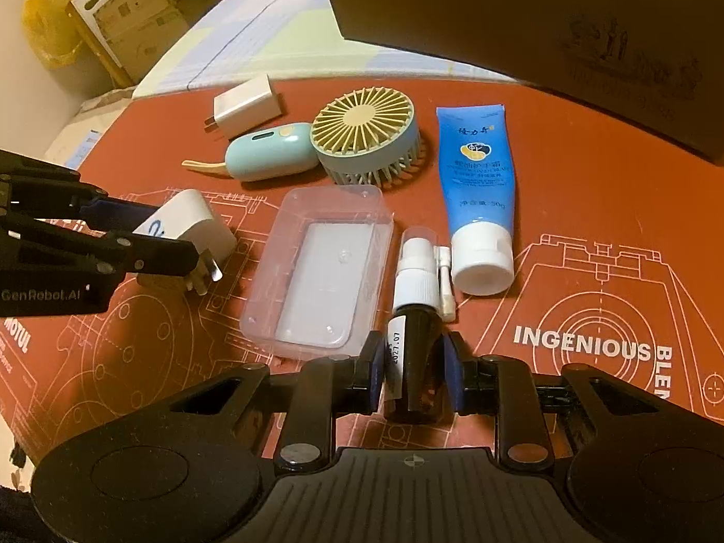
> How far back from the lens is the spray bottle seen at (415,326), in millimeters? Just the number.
137
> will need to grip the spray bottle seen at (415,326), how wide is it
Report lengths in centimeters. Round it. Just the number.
2
